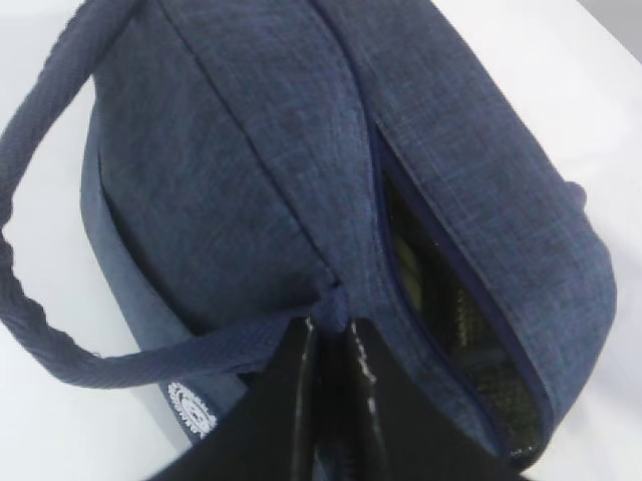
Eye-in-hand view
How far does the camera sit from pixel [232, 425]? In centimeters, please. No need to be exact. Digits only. 7
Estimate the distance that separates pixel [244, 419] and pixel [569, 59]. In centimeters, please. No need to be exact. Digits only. 59
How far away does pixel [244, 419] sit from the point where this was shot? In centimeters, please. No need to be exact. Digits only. 8
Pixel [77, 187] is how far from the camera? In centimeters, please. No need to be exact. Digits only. 32
